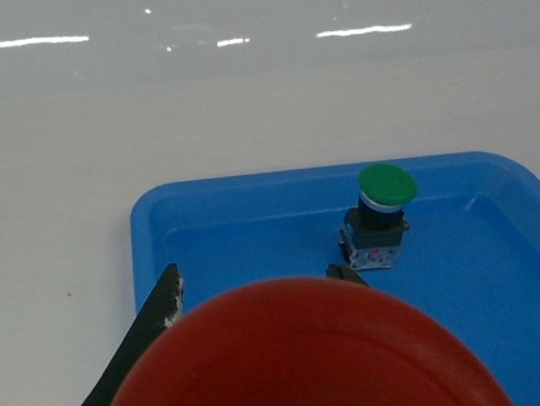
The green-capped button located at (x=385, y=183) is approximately 0.038 meters in width.
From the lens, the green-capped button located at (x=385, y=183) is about 0.330 meters away.
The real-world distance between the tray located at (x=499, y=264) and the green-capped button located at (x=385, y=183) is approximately 0.127 meters.
